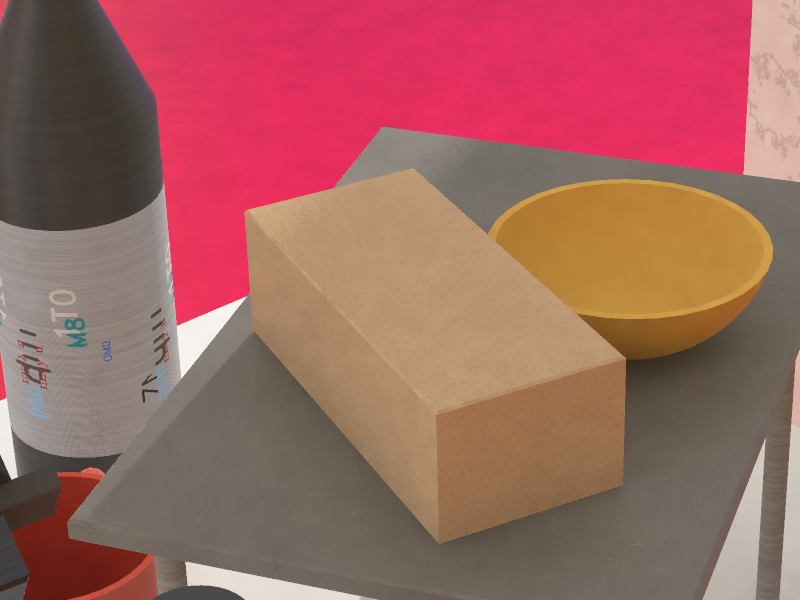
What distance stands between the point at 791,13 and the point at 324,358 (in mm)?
683

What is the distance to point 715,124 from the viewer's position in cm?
343.8

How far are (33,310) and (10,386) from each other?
0.05 meters

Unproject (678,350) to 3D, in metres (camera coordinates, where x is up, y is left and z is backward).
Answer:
(-0.017, -0.092, -0.771)

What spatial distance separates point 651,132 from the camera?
342.2 cm

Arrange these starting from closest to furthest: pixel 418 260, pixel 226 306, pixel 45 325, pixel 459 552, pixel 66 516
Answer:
pixel 459 552 < pixel 418 260 < pixel 66 516 < pixel 45 325 < pixel 226 306

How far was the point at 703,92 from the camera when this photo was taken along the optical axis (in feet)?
11.59

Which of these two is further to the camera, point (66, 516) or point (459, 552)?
point (66, 516)

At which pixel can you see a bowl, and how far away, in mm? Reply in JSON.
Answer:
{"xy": [641, 259], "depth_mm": 826}

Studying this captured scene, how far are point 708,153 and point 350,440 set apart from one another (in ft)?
8.75

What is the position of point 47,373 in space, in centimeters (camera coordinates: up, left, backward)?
(-3.1, 14.7, -97.5)

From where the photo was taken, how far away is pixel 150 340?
98.2cm

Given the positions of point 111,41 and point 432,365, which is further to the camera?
point 111,41

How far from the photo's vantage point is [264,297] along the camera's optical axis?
787 millimetres

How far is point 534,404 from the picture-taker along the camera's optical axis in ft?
2.26

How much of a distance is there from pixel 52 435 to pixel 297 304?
0.27 metres

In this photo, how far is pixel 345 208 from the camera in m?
0.78

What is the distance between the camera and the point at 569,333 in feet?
2.33
